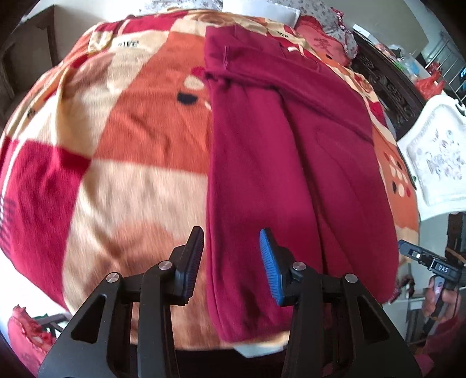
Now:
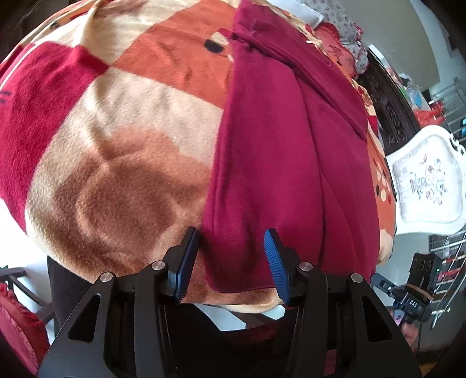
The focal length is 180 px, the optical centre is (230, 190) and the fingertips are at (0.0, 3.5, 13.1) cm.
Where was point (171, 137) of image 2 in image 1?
[164, 224]
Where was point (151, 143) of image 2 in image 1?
[147, 234]
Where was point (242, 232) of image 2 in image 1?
[243, 298]
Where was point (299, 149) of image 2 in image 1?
[293, 200]
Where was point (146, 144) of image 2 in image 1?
[143, 236]
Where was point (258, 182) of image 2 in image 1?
[252, 247]
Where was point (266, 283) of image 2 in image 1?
[273, 329]
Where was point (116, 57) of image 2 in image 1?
[95, 145]
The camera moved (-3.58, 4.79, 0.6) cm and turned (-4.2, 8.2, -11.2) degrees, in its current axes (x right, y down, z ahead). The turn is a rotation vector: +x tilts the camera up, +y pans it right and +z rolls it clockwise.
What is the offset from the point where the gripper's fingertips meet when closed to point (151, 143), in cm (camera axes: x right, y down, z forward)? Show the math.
Match in image 1: (147, 234)
Lens distortion: too large to triangulate
Estimated depth ≈ 12.4 cm
Right of the camera ≈ -6.0 cm
Down from the camera ≈ -3.6 cm
From the fingertips = (right, down, depth) - fingertips = (-6.0, -3.6, 12.4) - (0.0, 3.5, 13.1) = (-6.0, -7.1, -0.7) cm
Between the fingers? no
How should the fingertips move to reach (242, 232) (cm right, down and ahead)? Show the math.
Match in image 1: (243, 298)
Lens distortion: too large to triangulate
Estimated depth ≈ 13.5 cm
Right of the camera = (x - centre x) · depth / focal length = (242 - 230) · 13.5 / 180 = 0.9 cm
Down from the camera = (y - centre y) · depth / focal length = (232 - 190) · 13.5 / 180 = 3.1 cm
From the fingertips = (right, down, depth) - fingertips = (0.9, 3.1, 13.5) - (0.0, 3.5, 13.1) = (0.9, -0.4, 0.4) cm
Between the fingers? yes
